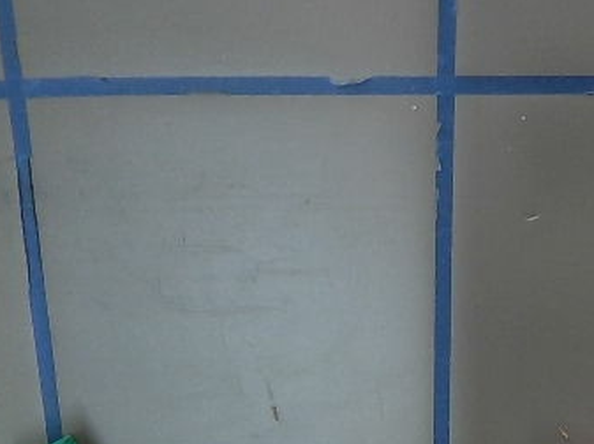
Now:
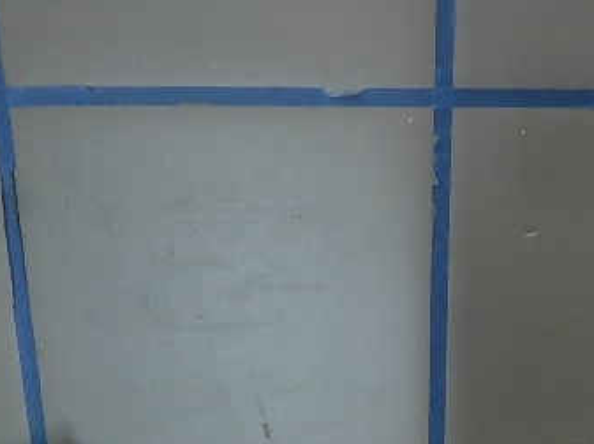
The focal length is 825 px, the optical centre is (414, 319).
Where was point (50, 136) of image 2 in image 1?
[65, 126]
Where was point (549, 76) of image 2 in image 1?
[548, 64]
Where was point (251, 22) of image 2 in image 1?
[259, 13]
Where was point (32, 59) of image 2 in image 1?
[48, 51]
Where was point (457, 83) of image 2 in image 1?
[459, 71]
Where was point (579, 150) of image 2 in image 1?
[578, 136]
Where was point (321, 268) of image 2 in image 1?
[328, 253]
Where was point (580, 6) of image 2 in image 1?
out of view
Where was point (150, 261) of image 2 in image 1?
[162, 247]
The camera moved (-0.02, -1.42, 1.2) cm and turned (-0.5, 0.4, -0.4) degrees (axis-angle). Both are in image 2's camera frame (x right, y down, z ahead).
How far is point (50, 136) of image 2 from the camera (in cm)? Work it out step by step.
Match in image 1: (65, 126)
Lens distortion: small
Corrected for the turn = (65, 126) rotated by (0.5, -0.4, 0.4) degrees = (59, 115)
Parallax in y = 115 - 136 = -21 px
Pixels from centre = 115 - 319 = -204 px
Depth = (focal length * move down - pixels from centre * move ahead) / parallax = (825 * (-1.42) - (-204) * 1.2) / (-21) = (-1171.5 - (-244.8)) / (-21) = -926.7 / (-21) = 44.1 cm
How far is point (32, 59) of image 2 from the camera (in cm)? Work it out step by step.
Match in image 1: (48, 51)
Lens distortion: small
Corrected for the turn = (48, 51) rotated by (0.5, -0.4, 0.4) degrees = (42, 40)
Parallax in y = 40 - 59 = -19 px
Pixels from centre = 40 - 319 = -279 px
Depth = (focal length * move down - pixels from centre * move ahead) / parallax = (825 * (-1.42) - (-279) * 1.2) / (-19) = (-1171.5 - (-334.8)) / (-19) = -836.7 / (-19) = 44.0 cm
